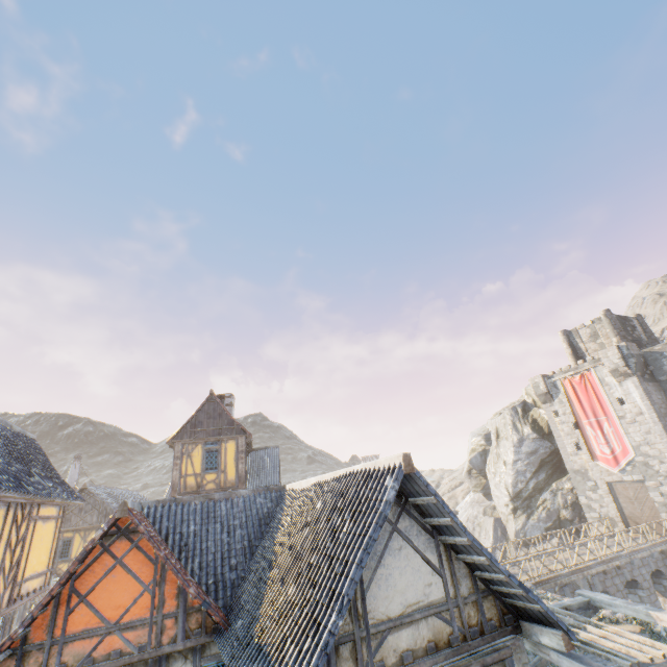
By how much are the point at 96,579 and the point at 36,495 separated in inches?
177

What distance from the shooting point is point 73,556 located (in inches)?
961

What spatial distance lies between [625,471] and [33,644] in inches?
1509

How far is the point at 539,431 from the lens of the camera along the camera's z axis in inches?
1469

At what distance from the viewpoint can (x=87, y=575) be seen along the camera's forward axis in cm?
729

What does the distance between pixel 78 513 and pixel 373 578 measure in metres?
29.9

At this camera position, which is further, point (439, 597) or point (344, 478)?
point (344, 478)

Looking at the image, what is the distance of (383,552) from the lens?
5625 millimetres

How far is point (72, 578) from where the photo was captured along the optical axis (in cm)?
715

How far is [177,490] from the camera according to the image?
1919 cm

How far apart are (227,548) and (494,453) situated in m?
41.2

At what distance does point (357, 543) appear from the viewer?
5.00 metres

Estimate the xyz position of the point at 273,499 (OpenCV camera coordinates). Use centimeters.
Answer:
(-205, 569, 1141)

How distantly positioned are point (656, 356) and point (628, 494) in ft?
39.9

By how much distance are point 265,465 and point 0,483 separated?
736 inches

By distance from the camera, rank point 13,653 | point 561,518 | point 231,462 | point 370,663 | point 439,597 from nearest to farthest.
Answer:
point 370,663 → point 439,597 → point 13,653 → point 231,462 → point 561,518

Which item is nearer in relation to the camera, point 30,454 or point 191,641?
point 191,641

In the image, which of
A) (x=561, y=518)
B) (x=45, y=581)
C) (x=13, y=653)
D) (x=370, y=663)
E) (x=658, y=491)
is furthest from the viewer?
(x=561, y=518)

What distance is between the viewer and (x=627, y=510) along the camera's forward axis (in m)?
28.4

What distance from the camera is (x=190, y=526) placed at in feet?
32.6

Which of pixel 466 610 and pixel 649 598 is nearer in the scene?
pixel 466 610

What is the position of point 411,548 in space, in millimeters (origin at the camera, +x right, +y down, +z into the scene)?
(1366, 3786, 5867)

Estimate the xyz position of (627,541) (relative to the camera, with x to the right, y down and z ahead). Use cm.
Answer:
(2247, 1587, 2545)
